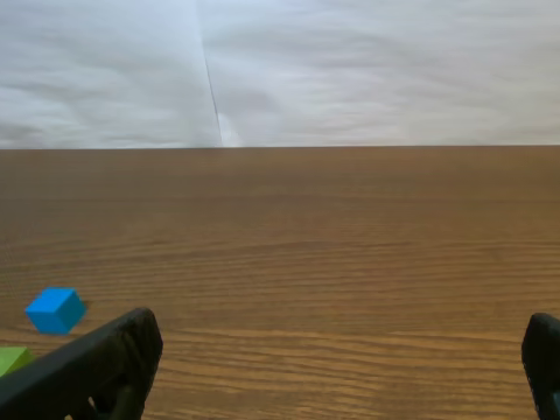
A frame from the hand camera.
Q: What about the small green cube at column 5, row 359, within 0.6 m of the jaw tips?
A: Yes
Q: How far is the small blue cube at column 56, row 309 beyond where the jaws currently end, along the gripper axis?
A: About 15.8 cm
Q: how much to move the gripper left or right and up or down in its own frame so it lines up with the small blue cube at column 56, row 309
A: Left: 23.4 cm, down: 14.1 cm
